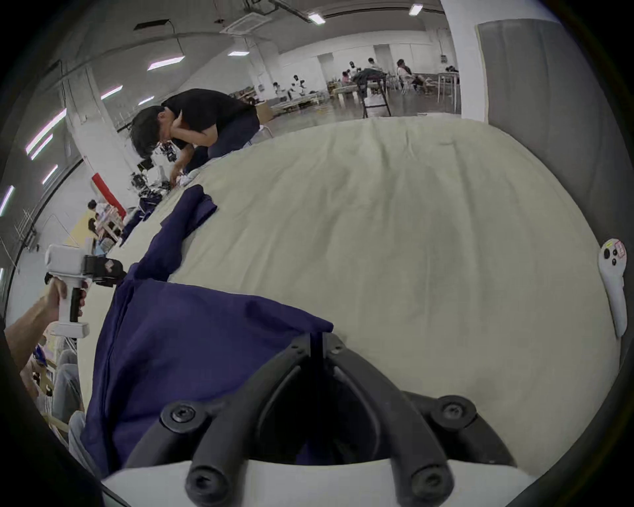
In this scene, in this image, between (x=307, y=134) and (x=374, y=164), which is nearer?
(x=374, y=164)

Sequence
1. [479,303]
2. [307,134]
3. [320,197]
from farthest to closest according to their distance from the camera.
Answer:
[307,134]
[320,197]
[479,303]

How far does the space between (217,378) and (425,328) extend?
155mm

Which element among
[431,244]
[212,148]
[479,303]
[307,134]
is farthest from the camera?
[212,148]

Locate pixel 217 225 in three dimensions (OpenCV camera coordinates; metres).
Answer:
(-0.171, -0.048, 0.291)

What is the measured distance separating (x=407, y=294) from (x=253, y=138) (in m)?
1.352

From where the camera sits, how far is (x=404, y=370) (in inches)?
3.97

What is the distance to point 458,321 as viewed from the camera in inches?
4.18

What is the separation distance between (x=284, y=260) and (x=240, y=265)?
57 mm

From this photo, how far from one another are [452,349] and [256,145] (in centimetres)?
81.5

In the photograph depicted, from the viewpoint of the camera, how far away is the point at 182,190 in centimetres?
62.1

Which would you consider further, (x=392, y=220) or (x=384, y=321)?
(x=392, y=220)

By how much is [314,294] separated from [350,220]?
92 mm

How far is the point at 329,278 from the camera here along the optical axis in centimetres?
16.4

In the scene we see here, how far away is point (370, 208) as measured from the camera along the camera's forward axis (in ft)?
0.679

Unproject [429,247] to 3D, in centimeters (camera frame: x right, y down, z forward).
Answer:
(10.3, -0.6, 15.2)

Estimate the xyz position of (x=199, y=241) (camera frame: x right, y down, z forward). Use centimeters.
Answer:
(-20.1, -2.2, 28.1)

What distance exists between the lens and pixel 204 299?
16.7 centimetres

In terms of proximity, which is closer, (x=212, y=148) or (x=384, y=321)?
(x=384, y=321)

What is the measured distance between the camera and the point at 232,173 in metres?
0.468

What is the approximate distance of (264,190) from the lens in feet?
1.041

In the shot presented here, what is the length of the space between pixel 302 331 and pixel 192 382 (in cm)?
10.7

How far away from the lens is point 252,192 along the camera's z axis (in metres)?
0.329
